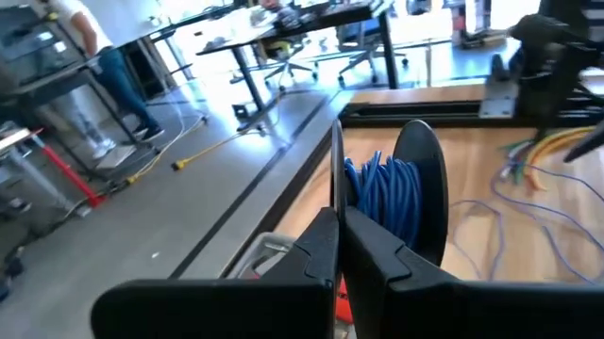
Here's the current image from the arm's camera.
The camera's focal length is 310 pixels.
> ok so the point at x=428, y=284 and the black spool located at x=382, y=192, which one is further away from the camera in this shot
The black spool located at x=382, y=192 is the more distant one.
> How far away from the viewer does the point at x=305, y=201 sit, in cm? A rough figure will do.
That's 57 centimetres.
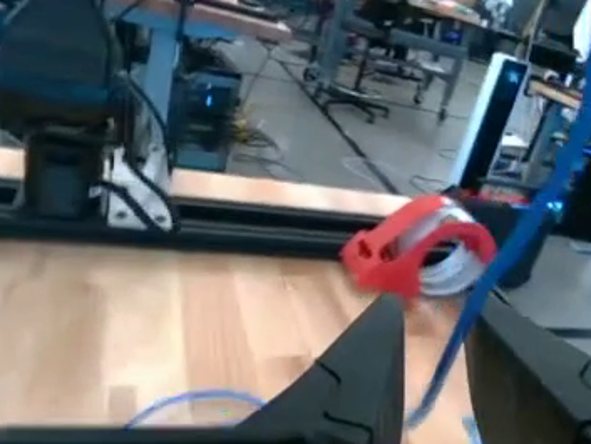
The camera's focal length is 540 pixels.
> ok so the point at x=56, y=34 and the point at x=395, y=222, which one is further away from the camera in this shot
The point at x=395, y=222 is the more distant one.
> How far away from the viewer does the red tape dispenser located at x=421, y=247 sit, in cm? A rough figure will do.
That's 47 centimetres.
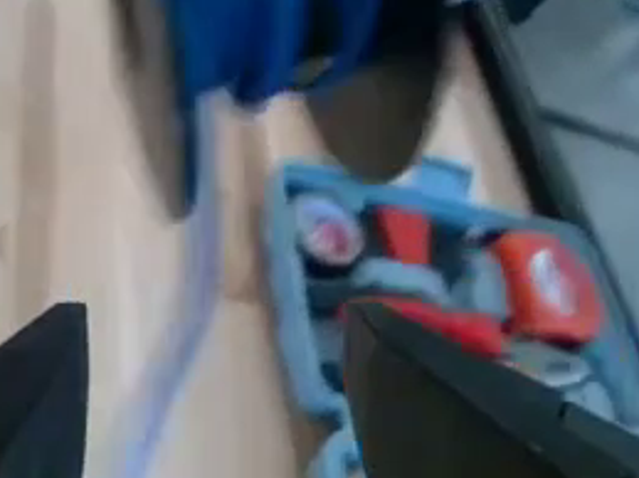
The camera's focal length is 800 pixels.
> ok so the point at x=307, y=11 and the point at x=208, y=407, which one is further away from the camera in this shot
The point at x=208, y=407 is the more distant one.
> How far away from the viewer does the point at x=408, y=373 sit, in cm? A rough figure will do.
That's 9 centimetres.
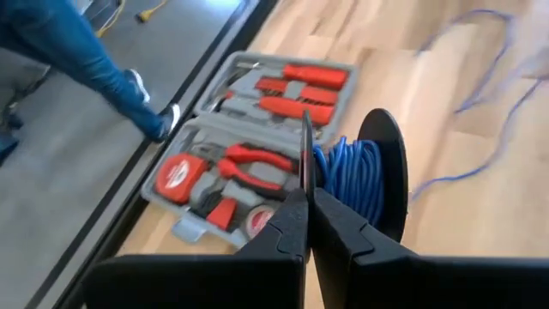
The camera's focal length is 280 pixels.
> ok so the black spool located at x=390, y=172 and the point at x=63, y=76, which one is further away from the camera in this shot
The point at x=63, y=76 is the more distant one.
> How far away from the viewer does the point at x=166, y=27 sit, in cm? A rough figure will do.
That's 231 centimetres.
